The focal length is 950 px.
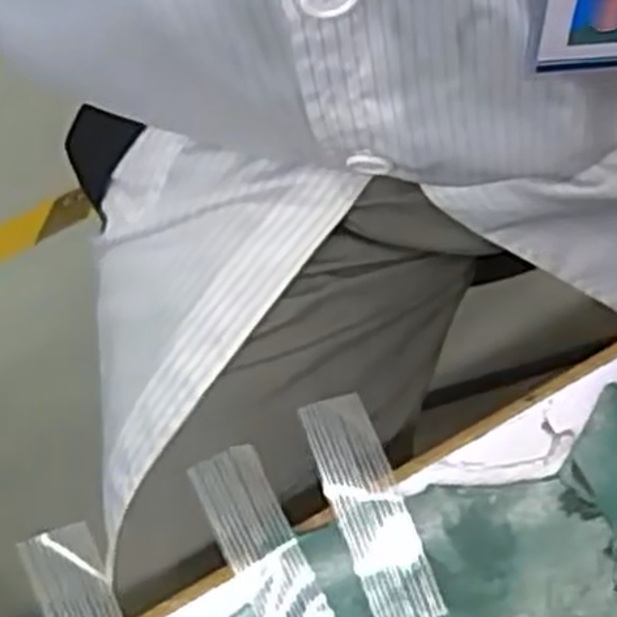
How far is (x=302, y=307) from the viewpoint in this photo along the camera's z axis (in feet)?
1.601

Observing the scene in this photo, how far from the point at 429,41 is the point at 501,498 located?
15.9 centimetres

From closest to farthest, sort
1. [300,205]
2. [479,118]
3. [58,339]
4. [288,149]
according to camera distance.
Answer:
[479,118] → [288,149] → [300,205] → [58,339]

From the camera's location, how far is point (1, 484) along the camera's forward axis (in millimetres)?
1105

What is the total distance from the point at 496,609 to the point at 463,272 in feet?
0.958

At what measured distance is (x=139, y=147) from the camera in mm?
493

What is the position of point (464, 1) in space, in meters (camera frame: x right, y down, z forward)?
(0.051, -0.100, 0.299)

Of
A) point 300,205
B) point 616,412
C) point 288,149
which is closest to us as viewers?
point 616,412

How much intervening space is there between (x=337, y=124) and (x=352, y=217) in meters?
0.113

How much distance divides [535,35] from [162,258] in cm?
24.6

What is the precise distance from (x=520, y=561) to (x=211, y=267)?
252 millimetres

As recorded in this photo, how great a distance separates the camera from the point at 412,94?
1.182 ft

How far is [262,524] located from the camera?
29.1cm

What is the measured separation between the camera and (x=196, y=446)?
476mm

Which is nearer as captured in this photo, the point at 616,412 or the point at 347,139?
the point at 616,412

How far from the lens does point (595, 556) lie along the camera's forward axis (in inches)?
10.91

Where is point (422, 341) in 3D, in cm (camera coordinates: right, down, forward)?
(6.5, 1.8, 53.3)

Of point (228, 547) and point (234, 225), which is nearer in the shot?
point (228, 547)

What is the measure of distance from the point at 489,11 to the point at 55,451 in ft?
3.023

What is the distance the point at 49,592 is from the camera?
0.974 ft

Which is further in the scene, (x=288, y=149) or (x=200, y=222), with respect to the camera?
(x=200, y=222)

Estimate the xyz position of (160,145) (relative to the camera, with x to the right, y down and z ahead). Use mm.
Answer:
(-74, -84, 488)

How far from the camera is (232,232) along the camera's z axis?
48.1cm
